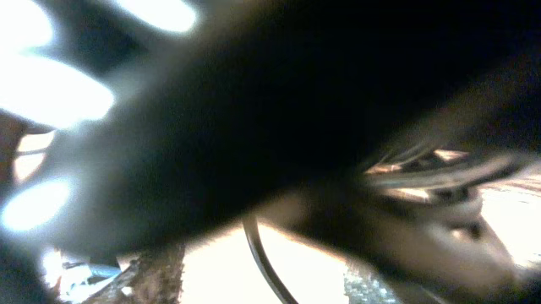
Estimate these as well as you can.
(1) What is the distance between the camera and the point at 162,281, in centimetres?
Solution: Roughly 7.7 centimetres.
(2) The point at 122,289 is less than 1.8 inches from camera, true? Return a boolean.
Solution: false
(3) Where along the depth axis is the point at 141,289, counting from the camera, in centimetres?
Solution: 6.4 centimetres from the camera.
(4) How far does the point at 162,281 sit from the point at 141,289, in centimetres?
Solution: Close to 1.4 centimetres.
